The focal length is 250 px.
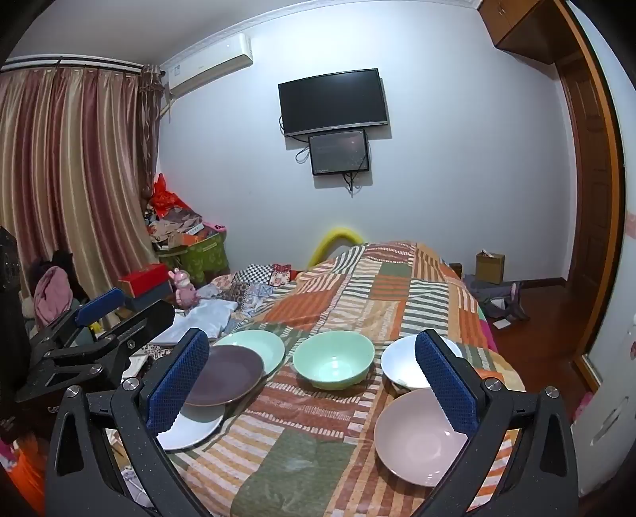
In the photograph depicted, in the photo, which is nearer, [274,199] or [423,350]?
[423,350]

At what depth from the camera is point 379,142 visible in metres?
1.49

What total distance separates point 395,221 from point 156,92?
8.295 feet

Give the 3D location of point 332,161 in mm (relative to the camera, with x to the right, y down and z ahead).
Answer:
(146, -689, 1551)

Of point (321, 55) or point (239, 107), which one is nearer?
point (321, 55)

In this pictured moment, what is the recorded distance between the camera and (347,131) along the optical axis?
57.65 inches

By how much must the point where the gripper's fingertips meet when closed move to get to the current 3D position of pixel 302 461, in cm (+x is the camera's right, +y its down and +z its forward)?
(-1.2, 22.0, 11.5)

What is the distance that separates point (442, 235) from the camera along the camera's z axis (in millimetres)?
1597

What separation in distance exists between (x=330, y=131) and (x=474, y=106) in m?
1.11

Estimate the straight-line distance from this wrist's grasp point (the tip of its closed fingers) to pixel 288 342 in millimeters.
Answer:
448

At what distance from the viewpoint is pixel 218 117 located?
1.69 meters

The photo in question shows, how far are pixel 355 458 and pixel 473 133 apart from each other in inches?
75.09

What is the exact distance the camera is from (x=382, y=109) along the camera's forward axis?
1.34m

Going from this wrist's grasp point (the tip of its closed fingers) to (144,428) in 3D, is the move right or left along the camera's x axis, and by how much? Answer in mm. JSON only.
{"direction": "left", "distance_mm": 49}

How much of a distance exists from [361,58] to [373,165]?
0.85 meters

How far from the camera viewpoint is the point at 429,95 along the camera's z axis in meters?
1.27

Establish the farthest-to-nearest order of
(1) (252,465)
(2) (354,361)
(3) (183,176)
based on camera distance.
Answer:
1. (3) (183,176)
2. (2) (354,361)
3. (1) (252,465)

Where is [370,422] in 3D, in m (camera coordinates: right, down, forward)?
(0.084, 0.224, 0.288)

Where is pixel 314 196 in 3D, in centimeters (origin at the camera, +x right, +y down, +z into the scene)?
(2.5, -49.1, 174.6)

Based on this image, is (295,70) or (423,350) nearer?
(423,350)

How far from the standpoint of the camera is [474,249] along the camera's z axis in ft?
5.11

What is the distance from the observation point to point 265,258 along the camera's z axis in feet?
6.63

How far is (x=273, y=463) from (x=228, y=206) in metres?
1.97

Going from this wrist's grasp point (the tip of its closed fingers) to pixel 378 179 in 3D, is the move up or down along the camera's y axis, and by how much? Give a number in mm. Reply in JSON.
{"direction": "up", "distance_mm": 619}

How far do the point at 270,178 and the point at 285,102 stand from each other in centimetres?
60.2

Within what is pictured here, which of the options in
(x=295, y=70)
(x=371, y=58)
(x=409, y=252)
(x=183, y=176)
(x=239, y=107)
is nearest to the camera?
(x=409, y=252)

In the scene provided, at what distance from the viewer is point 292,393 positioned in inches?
14.85
